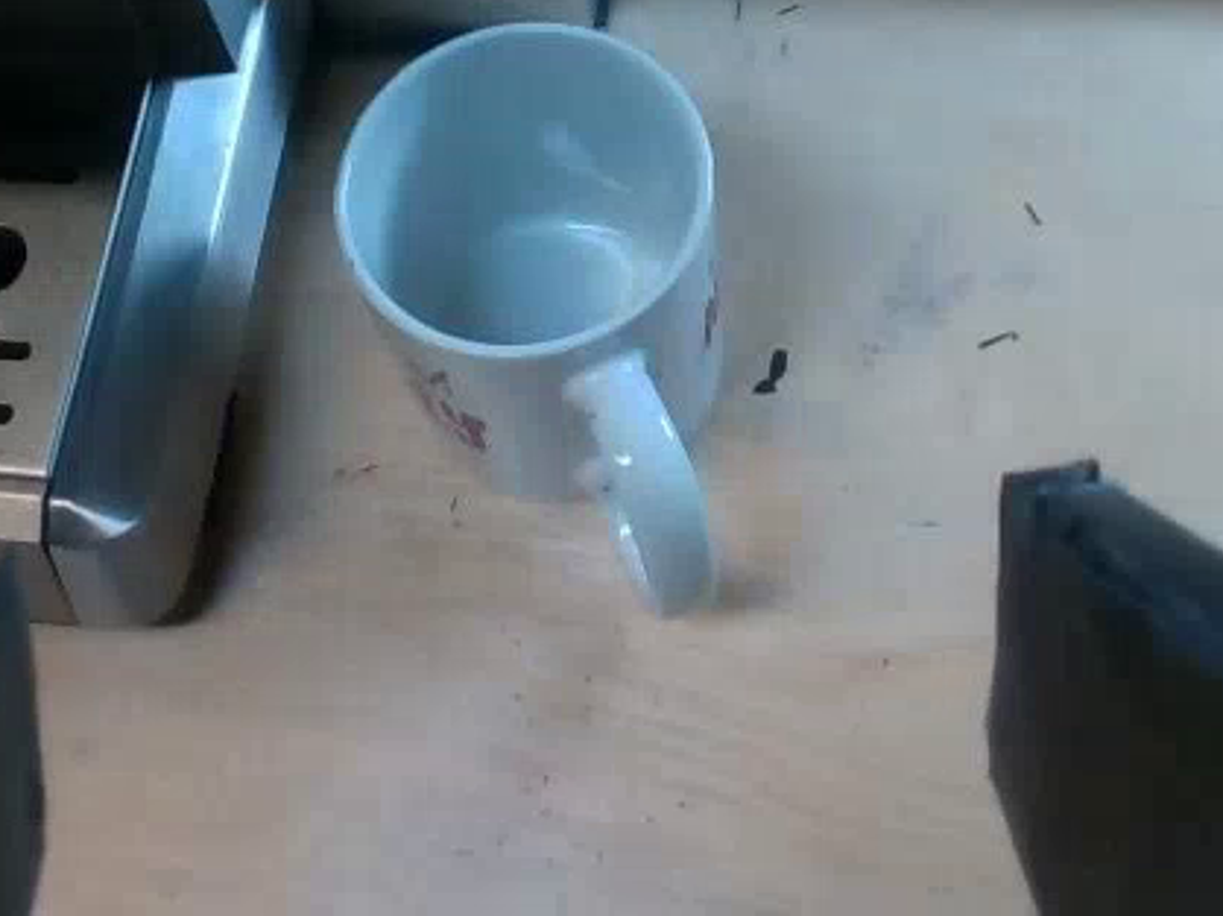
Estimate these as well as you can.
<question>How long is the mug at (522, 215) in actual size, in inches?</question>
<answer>~4.5 inches</answer>
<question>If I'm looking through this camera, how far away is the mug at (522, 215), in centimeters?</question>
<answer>~45.6 centimeters</answer>
